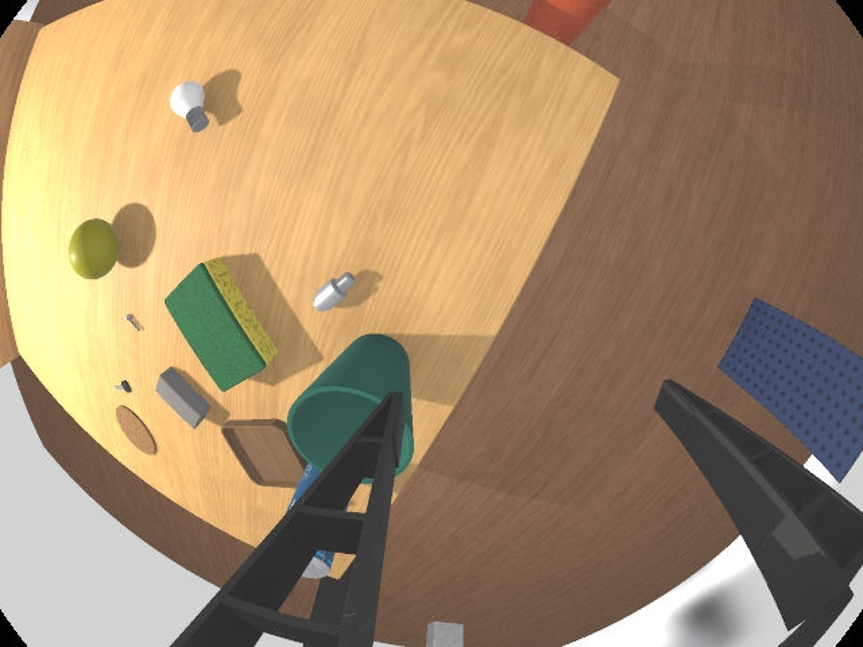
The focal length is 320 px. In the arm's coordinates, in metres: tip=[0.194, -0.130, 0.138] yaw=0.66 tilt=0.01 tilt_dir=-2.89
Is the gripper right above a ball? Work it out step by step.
Ball: pixel (93, 248)
Spot straight below the gripper: (491, 291)
Error right in the picture ~ -0.378 m
Error up in the picture ~ 0.073 m
Picture right, in the arm's axes = (cos(yaw), sin(yaw)) = (cos(0.66), sin(0.66)) = (0.790, 0.613)
Picture up, in the arm's axes = (-sin(yaw), cos(yaw)) = (-0.613, 0.790)
Move = error right * picture right + error up * picture up = -0.378 * (0.790, 0.613) + 0.073 * (-0.613, 0.790) = (-0.343, -0.174) m
Goal = tip + move = (0.194, -0.130) + (-0.343, -0.174) = (-0.149, -0.304) m
Length of the move = sqrt((-0.343)**2 + (-0.174)**2) = 0.385 m
Lined up (within 0.02 m)? 0.385 >= 0.02, so no
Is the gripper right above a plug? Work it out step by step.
Plug: pixel (333, 291)
Spot straight below the gripper: (491, 291)
Error right in the picture ~ -0.118 m
Error up in the picture ~ 0.006 m
Picture right, in the arm's axes = (cos(yaw), sin(yaw)) = (cos(0.66), sin(0.66)) = (0.790, 0.613)
Picture up, in the arm's axes = (-sin(yaw), cos(yaw)) = (-0.613, 0.790)
Move = error right * picture right + error up * picture up = -0.118 * (0.790, 0.613) + 0.006 * (-0.613, 0.790) = (-0.097, -0.068) m
Goal = tip + move = (0.194, -0.130) + (-0.097, -0.068) = (0.097, -0.198) m
Length of the move = sqrt((-0.097)**2 + (-0.068)**2) = 0.118 m
Lined up (within 0.02 m)? 0.118 >= 0.02, so no
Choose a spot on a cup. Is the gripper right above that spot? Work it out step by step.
Cup: pixel (347, 411)
Spot straight below the gripper: (491, 291)
Error right in the picture ~ -0.113 m
Error up in the picture ~ -0.086 m
Picture right, in the arm's axes = (cos(yaw), sin(yaw)) = (cos(0.66), sin(0.66)) = (0.790, 0.613)
Picture up, in the arm's axes = (-sin(yaw), cos(yaw)) = (-0.613, 0.790)
Move = error right * picture right + error up * picture up = -0.113 * (0.790, 0.613) + (-0.086) * (-0.613, 0.790) = (-0.037, -0.137) m
Goal = tip + move = (0.194, -0.130) + (-0.037, -0.137) = (0.157, -0.267) m
Length of the move = sqrt((-0.037)**2 + (-0.137)**2) = 0.142 m
Lined up (within 0.02 m)? 0.142 >= 0.02, so no
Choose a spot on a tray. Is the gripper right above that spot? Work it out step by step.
Tray: pixel (264, 452)
Spot straight below the gripper: (491, 291)
Error right in the picture ~ -0.243 m
Error up in the picture ~ -0.186 m
Picture right, in the arm's axes = (cos(yaw), sin(yaw)) = (cos(0.66), sin(0.66)) = (0.790, 0.613)
Picture up, in the arm's axes = (-sin(yaw), cos(yaw)) = (-0.613, 0.790)
Move = error right * picture right + error up * picture up = -0.243 * (0.790, 0.613) + (-0.186) * (-0.613, 0.790) = (-0.078, -0.296) m
Goal = tip + move = (0.194, -0.130) + (-0.078, -0.296) = (0.116, -0.426) m
Length of the move = sqrt((-0.078)**2 + (-0.296)**2) = 0.306 m
Lined up (within 0.02 m)? 0.306 >= 0.02, so no
